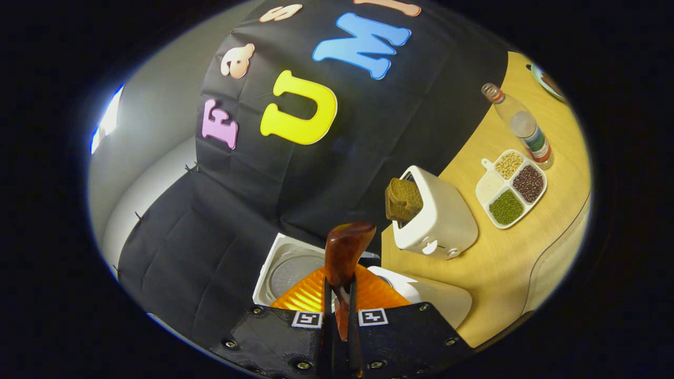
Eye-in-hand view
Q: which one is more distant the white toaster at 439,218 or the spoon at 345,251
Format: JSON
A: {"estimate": "white toaster"}
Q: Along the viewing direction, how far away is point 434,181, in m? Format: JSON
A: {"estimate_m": 0.366}
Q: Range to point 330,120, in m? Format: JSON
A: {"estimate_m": 0.606}
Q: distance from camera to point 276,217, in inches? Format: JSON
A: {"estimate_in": 38.4}
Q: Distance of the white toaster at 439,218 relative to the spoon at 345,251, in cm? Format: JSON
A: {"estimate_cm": 25.3}
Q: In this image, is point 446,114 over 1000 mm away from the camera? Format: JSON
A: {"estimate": false}
